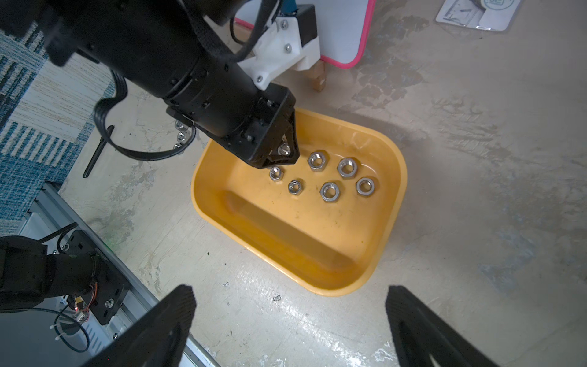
With respect to the fingers, the yellow storage box near 371,265 is located on the right.
The distance from the camera to the yellow storage box near 371,265 is 0.189 metres.
